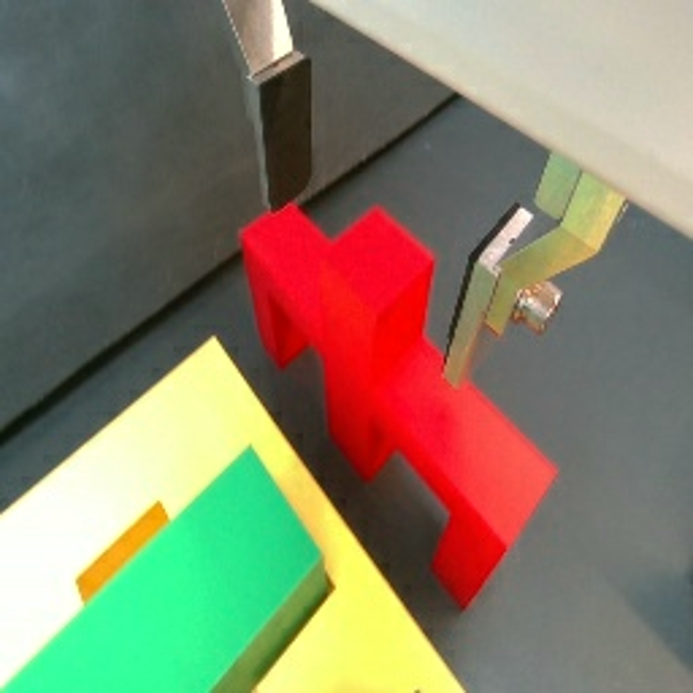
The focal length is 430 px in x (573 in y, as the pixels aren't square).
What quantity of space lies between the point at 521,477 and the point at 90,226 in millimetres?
243

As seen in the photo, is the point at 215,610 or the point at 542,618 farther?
the point at 542,618

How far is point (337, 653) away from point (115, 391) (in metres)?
0.181

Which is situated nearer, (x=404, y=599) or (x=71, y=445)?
(x=404, y=599)

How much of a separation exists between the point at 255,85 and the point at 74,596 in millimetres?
139

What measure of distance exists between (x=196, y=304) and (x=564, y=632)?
0.796ft

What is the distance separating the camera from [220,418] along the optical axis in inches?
6.86

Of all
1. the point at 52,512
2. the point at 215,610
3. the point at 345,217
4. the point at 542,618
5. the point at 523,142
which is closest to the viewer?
the point at 215,610

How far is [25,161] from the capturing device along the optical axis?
22.7cm

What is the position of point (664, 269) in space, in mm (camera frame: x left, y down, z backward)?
(-222, -41, -285)

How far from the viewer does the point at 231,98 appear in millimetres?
278

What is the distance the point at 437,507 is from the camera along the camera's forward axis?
21.2 cm

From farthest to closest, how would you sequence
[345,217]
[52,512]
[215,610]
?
[345,217] → [52,512] → [215,610]

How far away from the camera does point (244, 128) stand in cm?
28.4

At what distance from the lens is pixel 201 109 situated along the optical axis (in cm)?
27.0

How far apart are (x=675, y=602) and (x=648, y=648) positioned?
23 mm

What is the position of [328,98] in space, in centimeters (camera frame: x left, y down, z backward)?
(0.7, -13.9, -31.3)

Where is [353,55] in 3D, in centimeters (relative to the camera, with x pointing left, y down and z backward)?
(-1.1, -16.8, -32.0)

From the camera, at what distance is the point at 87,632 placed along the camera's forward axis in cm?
11.3

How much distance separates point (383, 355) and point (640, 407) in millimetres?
174

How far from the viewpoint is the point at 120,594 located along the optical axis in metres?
0.118

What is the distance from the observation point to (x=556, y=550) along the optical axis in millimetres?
201

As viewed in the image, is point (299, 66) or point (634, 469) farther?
point (634, 469)
